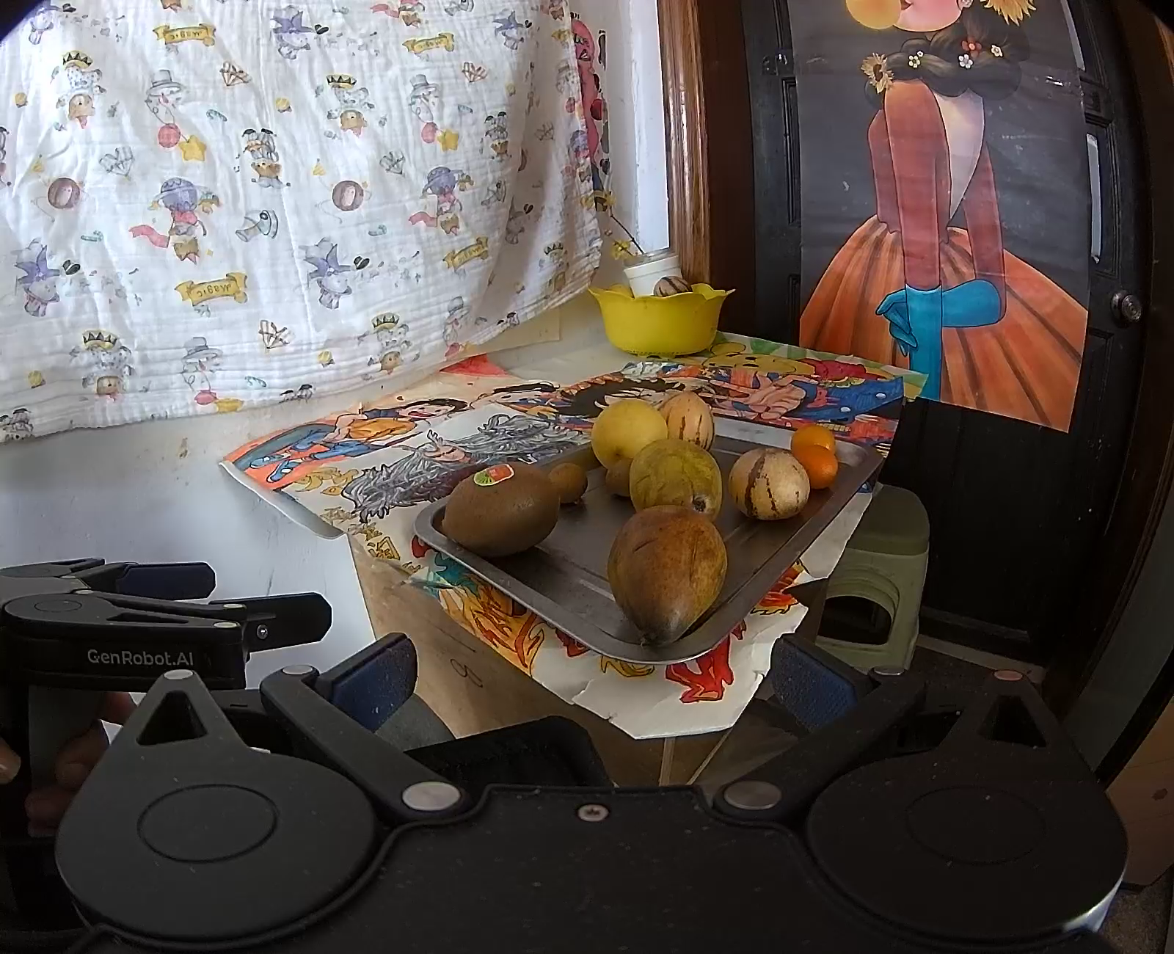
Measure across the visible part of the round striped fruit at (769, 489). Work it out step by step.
Physical span ≈ 4.3 cm
Edges: (769, 448), (769, 519)
Apparent span = 519 - 448 = 71 px
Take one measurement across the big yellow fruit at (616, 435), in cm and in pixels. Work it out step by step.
Physical span ≈ 5.4 cm
Edges: (594, 450), (656, 409)
Apparent span = √((656 - 594)² + (450 - 409)²) = 74 px
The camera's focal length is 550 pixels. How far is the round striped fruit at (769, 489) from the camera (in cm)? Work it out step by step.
Depth = focal length · physical span / apparent span = 550 · 4.3 / 71 = 33.3 cm
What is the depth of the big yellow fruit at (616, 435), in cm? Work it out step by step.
Depth = focal length · physical span / apparent span = 550 · 5.4 / 74 = 40.1 cm
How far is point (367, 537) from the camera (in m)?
0.303
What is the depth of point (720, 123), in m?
0.792
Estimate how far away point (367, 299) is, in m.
0.517
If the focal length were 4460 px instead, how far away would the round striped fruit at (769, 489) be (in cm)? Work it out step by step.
Depth = focal length · physical span / apparent span = 4460 · 4.3 / 71 = 270.1 cm
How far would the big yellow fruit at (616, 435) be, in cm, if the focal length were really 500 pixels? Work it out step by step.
Depth = focal length · physical span / apparent span = 500 · 5.4 / 74 = 36.5 cm
